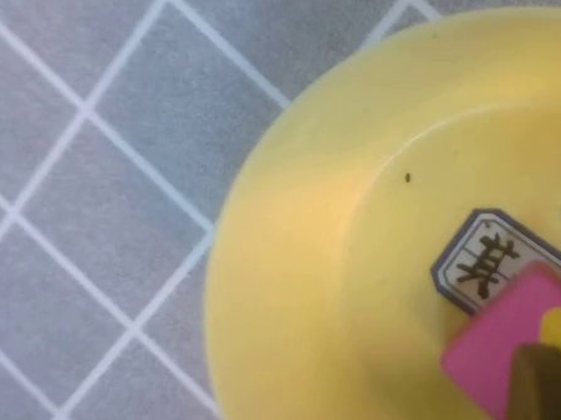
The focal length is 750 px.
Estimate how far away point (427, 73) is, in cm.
14.9
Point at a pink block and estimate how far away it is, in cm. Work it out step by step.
Location: (491, 341)
Opposite edges: (467, 395), (555, 276)
Apparent size = √((555 − 467)² + (395 − 276)²) = 148 px
Actual size ≈ 3.3 cm
Distance = focal length × actual size ÷ apparent size = 750 × 3.3 ÷ 148 = 16.7 cm
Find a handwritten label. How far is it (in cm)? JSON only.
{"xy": [484, 259], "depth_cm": 17.9}
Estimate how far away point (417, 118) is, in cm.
17.0
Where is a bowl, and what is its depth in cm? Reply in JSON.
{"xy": [316, 301], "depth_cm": 18.3}
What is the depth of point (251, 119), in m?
0.191
